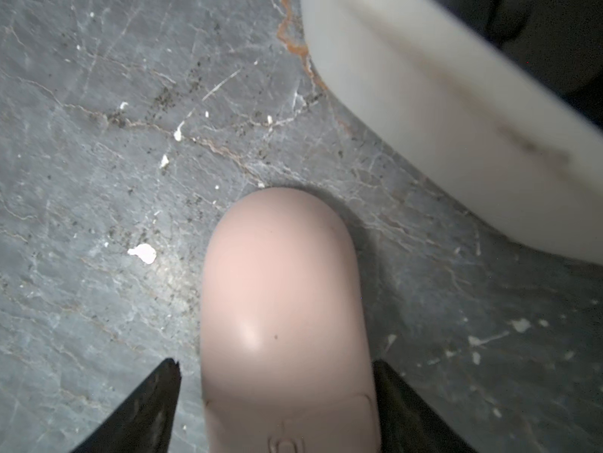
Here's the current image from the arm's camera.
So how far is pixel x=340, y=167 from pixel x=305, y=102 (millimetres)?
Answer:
My estimate is 28mm.
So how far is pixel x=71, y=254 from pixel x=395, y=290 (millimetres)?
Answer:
My estimate is 144mm.
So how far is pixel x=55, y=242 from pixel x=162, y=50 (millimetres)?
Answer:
My estimate is 95mm.
